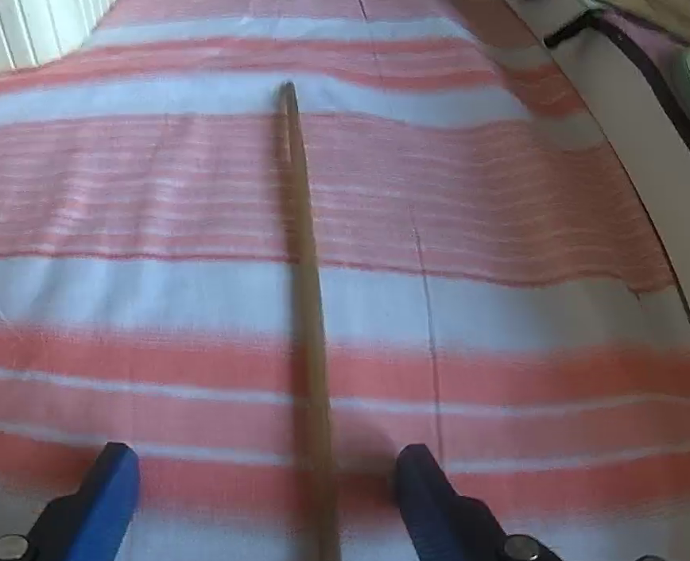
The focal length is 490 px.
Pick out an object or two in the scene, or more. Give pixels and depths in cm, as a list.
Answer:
- long wooden chopstick (311,374): 13.5 cm

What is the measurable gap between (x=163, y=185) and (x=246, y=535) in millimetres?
127

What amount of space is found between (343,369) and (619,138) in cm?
17.6

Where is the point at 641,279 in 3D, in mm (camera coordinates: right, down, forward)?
(116, -3, 165)

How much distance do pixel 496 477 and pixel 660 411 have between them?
0.066 meters

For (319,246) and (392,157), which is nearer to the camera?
(319,246)

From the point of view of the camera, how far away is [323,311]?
0.483 ft

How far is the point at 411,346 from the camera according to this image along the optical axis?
0.473 ft

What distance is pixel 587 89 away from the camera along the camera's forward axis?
22.6cm

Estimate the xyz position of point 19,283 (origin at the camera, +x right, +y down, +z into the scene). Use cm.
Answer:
(-10.9, -0.1, 13.8)

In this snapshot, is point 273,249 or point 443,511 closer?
point 443,511

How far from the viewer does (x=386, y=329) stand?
0.146m

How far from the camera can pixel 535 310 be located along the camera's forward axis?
0.156m

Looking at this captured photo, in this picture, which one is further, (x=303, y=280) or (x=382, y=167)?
(x=382, y=167)

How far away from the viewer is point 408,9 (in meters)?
0.282

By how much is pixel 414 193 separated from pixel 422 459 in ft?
0.348

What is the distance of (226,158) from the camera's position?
0.184 metres

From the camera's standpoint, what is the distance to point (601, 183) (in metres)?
0.196
